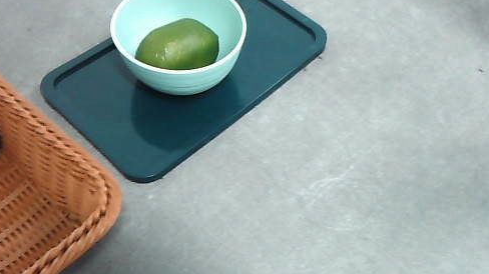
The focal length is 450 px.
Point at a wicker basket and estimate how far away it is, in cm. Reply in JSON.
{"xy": [12, 222], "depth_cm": 36.7}
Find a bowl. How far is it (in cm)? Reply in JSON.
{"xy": [163, 2], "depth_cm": 44.1}
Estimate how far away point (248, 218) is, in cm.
38.4
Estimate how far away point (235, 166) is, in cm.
41.1
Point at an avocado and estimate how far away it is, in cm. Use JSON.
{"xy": [183, 44], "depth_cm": 41.5}
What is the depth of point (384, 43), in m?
0.498
